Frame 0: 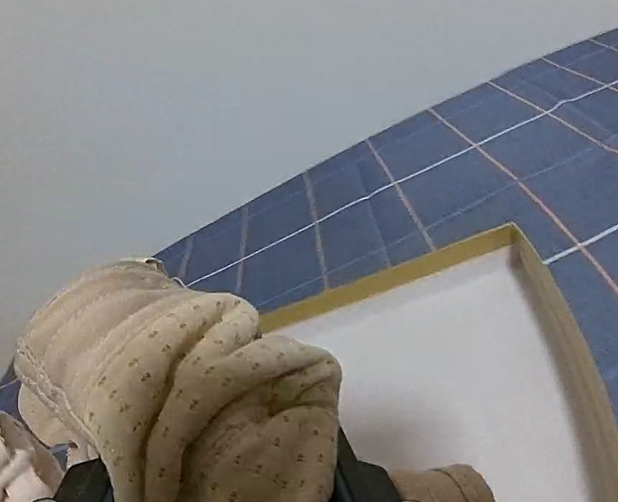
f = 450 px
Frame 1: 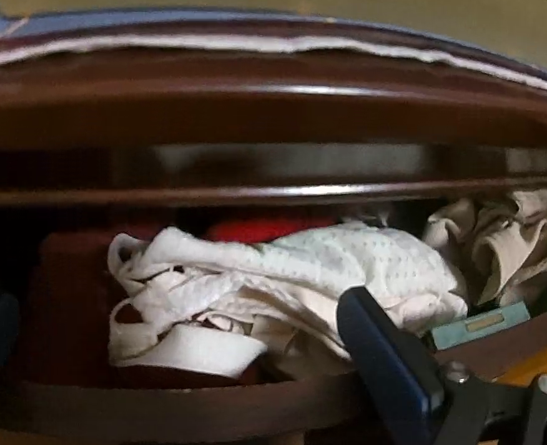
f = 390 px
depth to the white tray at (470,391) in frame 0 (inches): 8.0
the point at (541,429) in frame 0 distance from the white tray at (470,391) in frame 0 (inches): 1.7
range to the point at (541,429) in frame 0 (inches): 6.5
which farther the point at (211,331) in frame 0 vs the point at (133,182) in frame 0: point at (133,182) in frame 0
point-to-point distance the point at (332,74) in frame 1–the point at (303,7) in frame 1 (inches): 1.2
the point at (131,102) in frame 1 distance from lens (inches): 3.0
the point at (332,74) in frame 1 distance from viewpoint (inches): 3.5
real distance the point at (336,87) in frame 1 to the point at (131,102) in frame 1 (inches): 1.9
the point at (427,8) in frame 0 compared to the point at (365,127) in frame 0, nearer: point at (427,8) in frame 0
